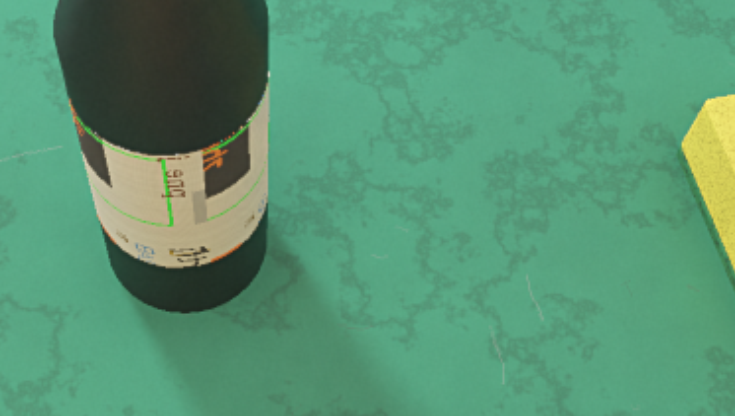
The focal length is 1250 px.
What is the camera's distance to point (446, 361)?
0.45m

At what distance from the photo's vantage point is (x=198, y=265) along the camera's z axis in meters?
0.42

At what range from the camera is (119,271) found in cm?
44.4

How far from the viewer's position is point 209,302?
0.45m

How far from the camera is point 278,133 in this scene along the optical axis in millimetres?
491

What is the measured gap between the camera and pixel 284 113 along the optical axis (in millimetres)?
495

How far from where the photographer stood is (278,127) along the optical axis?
492 mm

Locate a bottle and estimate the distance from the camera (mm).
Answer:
(162, 28), 313 mm
